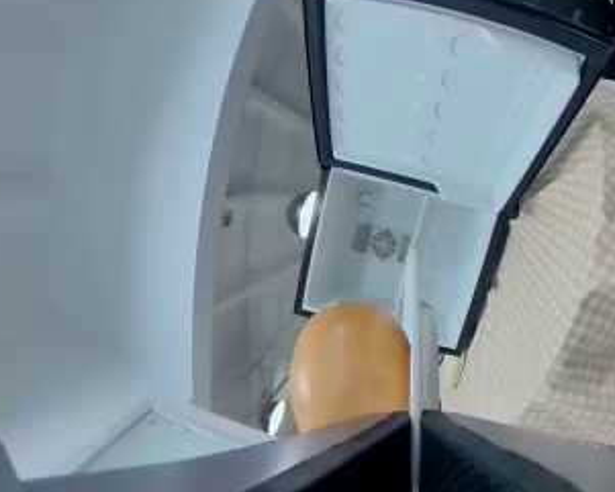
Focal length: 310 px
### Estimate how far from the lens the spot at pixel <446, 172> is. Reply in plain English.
Around 0.573 m.

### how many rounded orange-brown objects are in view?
Just one

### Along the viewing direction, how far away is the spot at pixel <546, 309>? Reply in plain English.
Estimated at 0.355 m.

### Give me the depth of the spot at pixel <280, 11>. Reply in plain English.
That's 2.929 m.

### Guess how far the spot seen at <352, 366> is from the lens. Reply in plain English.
The camera is 0.130 m from the spot seen at <352, 366>.

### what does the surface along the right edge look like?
It's a beige, woven-looking surface with a fine checked texture.

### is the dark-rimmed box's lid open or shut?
The lid is open.

